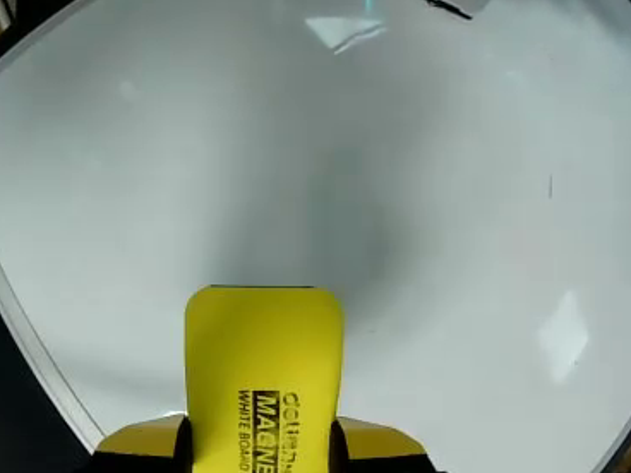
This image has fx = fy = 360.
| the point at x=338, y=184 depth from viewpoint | 19.5 cm |
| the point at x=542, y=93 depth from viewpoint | 23.4 cm |
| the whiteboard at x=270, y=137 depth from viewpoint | 19.2 cm |
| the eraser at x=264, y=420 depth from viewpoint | 10.1 cm |
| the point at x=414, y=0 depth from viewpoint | 22.4 cm |
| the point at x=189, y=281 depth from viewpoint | 17.6 cm |
